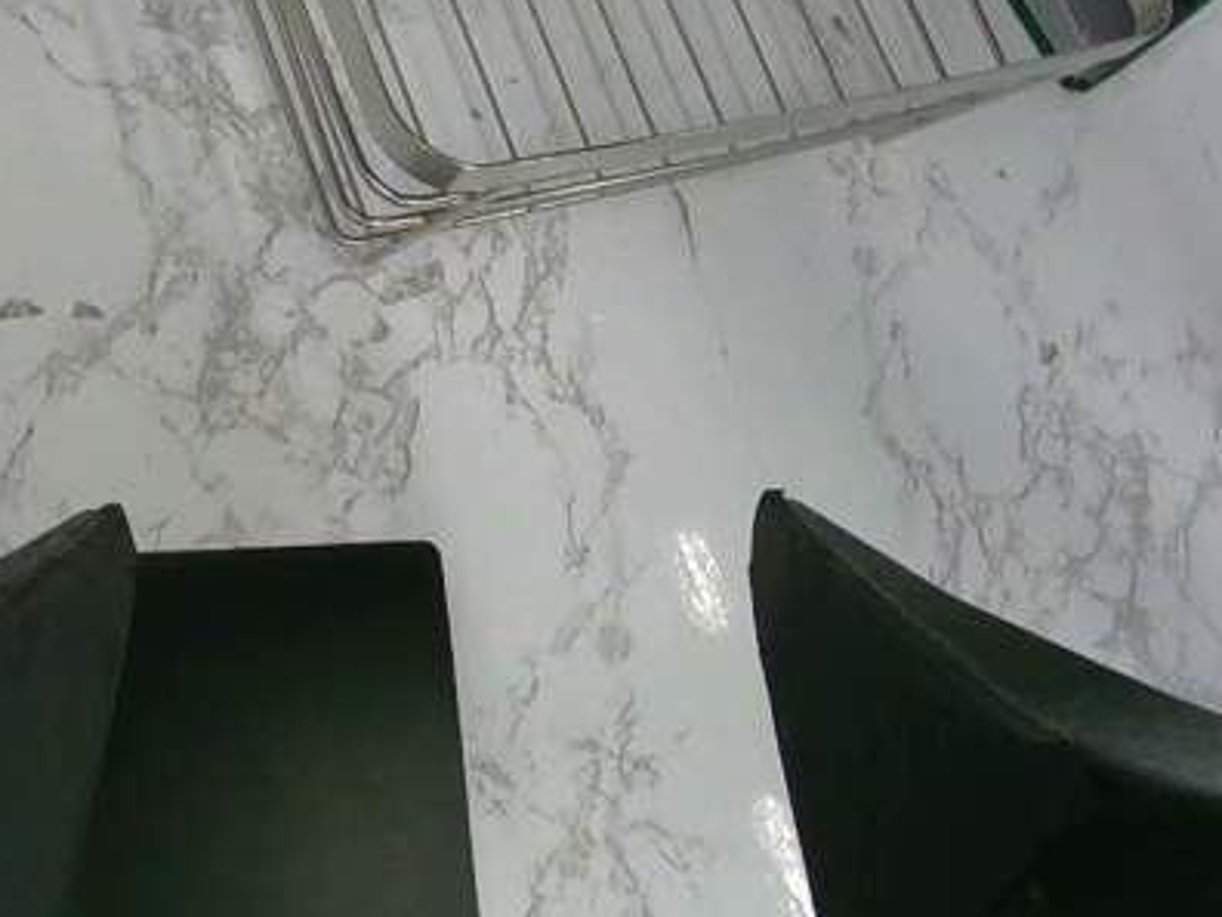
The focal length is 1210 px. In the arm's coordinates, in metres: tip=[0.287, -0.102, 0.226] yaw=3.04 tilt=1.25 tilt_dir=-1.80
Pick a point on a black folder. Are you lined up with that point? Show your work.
Black folder: pixel (248, 875)
Going straight down, the gripper lands at: (180, 694)
Gap right in the picture ≈ 0.022 m
Gap up in the picture ≈ -0.048 m
Picture right, in the arm's axes = (cos(yaw), sin(yaw)) = (cos(3.04), sin(3.04)) = (-0.995, 0.101)
Picture up, in the arm's axes = (-sin(yaw), cos(yaw)) = (-0.101, -0.995)
Move = gap right * picture right + gap up * picture up = 0.022 * (-0.995, 0.101) + (-0.048) * (-0.101, -0.995) = (-0.017, 0.050) m
Goal = tip + move = (0.287, -0.102) + (-0.017, 0.050) = (0.270, -0.052) m
Distance to move = sqrt((-0.017)^2 + 0.050^2) = 0.053 m
Lined up (within 0.02 m)? 0.053 >= 0.02, so no
